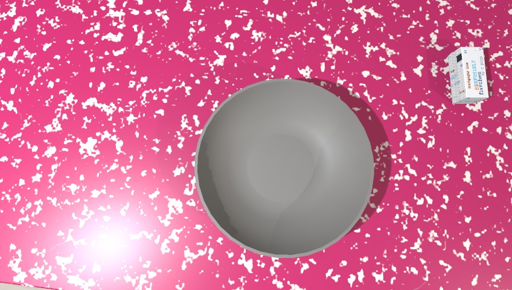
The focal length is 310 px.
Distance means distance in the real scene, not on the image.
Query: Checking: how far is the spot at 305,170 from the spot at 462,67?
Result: ~20.9 centimeters
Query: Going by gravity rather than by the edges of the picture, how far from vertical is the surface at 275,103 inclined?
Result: ~46°
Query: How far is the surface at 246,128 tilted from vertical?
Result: ~58°
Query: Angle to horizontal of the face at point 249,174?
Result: ~1°
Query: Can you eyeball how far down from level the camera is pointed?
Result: ~81°
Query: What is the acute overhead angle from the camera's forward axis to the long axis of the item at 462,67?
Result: ~3°
